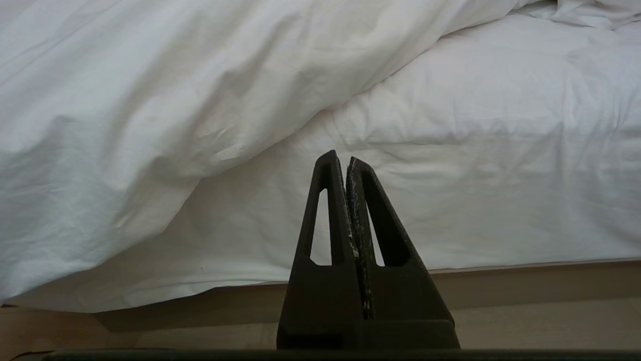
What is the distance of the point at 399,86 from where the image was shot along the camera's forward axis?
37.1cm

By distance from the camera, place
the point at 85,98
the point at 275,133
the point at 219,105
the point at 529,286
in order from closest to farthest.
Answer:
the point at 85,98 < the point at 219,105 < the point at 275,133 < the point at 529,286

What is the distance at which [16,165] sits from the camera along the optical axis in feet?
0.70

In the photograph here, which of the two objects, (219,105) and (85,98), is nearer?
(85,98)

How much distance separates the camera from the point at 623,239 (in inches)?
18.12

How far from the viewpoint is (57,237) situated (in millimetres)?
245

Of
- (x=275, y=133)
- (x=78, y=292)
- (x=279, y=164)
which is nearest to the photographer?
(x=275, y=133)

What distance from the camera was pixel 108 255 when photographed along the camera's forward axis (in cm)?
25.0

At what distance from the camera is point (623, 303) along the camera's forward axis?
0.74 meters

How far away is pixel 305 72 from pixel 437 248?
315 millimetres

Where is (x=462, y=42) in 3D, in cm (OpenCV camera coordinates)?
(19.2, -18.8, 43.9)

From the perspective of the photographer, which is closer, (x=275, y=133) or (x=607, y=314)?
(x=275, y=133)

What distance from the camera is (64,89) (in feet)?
0.71

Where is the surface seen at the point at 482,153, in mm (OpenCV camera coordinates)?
(187, -32, 374)

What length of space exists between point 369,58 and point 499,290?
606 millimetres

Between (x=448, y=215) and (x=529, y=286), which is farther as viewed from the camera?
(x=529, y=286)

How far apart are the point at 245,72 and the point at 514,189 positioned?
34.5 centimetres

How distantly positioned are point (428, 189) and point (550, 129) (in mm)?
148

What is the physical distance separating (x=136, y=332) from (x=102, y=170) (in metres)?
0.65

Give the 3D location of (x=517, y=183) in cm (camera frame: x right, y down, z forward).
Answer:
(24.0, 0.3, 39.5)

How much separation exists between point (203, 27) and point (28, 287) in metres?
0.25

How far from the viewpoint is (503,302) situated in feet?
2.37

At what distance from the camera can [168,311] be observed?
26.88 inches
